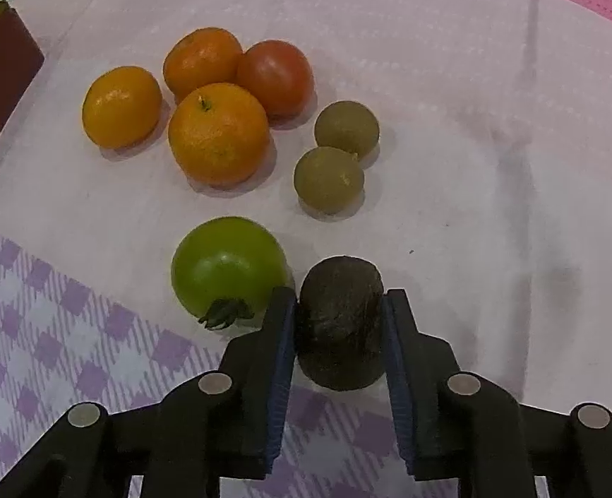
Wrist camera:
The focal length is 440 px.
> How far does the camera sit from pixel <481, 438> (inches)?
Roughly 2.6 inches.
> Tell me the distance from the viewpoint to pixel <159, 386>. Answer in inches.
Roughly 5.8 inches.
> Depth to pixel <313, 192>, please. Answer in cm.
Roughly 15.4 centimetres.
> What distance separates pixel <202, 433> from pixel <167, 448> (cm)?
Roughly 0.7 centimetres.
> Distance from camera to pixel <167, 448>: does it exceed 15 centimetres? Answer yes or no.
No.
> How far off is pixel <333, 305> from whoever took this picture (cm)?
Roughly 11.6 centimetres.
